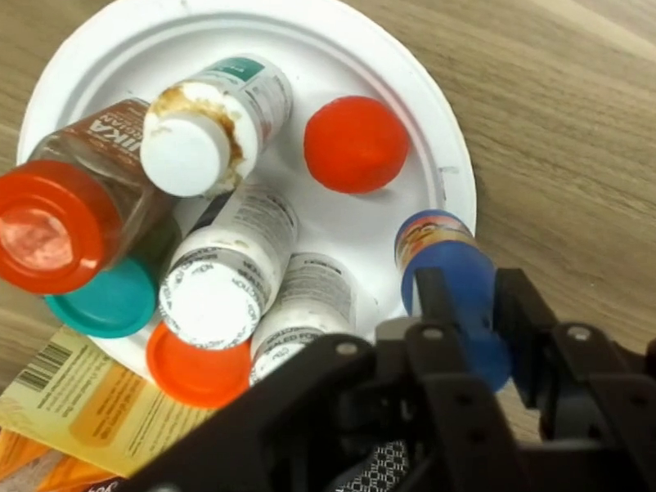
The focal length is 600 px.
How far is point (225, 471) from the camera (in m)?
0.088
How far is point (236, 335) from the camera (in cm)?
23.5
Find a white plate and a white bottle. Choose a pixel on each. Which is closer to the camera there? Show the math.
White plate: at (202, 17), depth ≈ 25.6 cm
White bottle: at (213, 122), depth ≈ 20.0 cm
Comparison: 20.0 < 25.6
Closer to the camera: white bottle
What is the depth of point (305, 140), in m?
0.261
